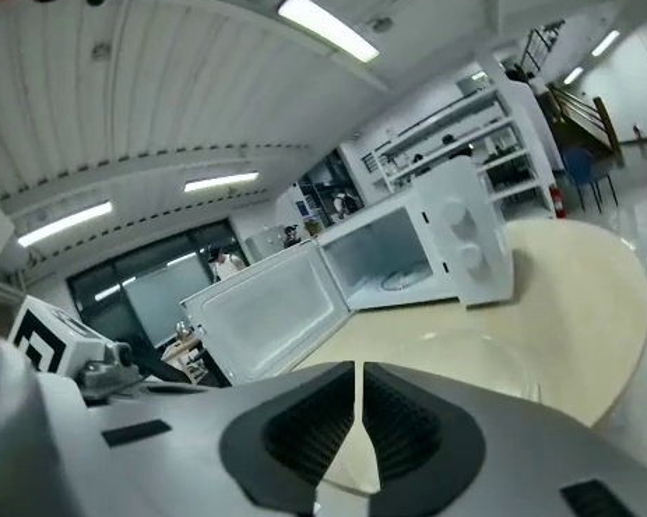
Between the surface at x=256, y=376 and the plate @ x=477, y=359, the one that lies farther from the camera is the surface at x=256, y=376.
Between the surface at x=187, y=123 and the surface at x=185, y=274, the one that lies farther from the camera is the surface at x=185, y=274.
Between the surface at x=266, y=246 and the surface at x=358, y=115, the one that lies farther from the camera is the surface at x=266, y=246.
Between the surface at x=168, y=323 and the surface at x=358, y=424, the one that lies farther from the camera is the surface at x=168, y=323.
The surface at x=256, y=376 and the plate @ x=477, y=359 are 1.4ft apart.
